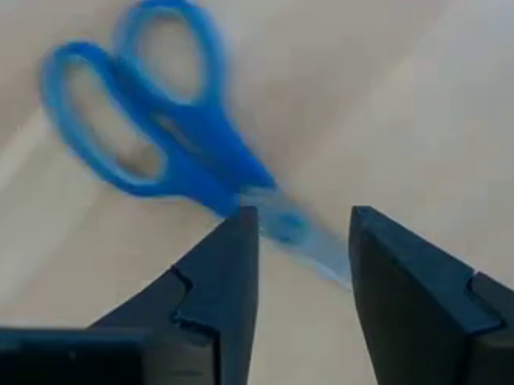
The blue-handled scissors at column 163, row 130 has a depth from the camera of 196 mm.
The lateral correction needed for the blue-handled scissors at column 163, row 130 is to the left.
